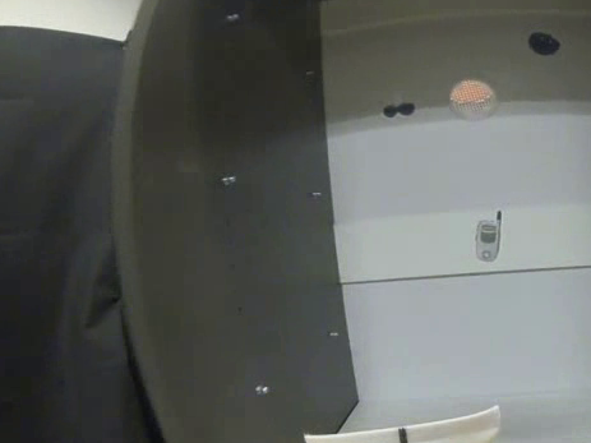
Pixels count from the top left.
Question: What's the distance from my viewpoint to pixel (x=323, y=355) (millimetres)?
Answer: About 386 millimetres

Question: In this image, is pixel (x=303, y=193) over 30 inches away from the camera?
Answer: No

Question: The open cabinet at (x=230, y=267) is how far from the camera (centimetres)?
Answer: About 27.7 centimetres

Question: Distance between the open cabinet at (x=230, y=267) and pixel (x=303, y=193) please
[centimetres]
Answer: About 15.3 centimetres

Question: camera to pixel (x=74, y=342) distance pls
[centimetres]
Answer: About 78.5 centimetres

